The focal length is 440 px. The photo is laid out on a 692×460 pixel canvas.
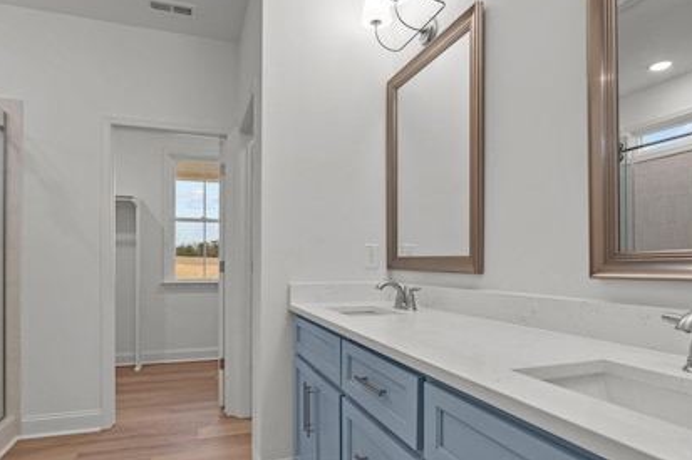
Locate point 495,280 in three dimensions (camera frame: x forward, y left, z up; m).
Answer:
(1.63, -0.55, -0.19)

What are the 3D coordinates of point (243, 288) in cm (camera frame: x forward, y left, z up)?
(287, 68, -40)

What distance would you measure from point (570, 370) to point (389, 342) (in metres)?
0.40

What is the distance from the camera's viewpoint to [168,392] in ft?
11.3

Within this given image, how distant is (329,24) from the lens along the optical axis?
2.29 metres

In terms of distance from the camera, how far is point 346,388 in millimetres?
1380

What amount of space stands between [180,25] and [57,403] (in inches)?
102

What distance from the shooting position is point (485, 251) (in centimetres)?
169

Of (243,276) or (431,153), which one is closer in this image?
(431,153)

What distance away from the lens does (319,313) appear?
5.65 ft

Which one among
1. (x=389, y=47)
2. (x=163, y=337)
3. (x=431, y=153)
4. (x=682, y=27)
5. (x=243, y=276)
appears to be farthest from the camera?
(x=163, y=337)

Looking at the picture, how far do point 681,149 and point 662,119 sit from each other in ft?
0.29

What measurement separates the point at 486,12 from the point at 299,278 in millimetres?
1376

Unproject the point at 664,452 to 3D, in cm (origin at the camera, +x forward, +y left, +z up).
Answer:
(46, -34, -24)

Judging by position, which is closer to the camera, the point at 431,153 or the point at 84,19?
the point at 431,153

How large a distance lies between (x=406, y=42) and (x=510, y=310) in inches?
57.8

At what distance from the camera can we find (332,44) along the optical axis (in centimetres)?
229

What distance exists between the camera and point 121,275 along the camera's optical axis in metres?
4.33

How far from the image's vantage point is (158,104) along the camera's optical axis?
3.04 metres

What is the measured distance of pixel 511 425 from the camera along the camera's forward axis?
686 millimetres

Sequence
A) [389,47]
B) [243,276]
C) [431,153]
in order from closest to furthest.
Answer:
[431,153] → [389,47] → [243,276]

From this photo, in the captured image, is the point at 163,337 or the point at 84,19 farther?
the point at 163,337

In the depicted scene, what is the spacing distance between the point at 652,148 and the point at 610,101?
0.59 ft
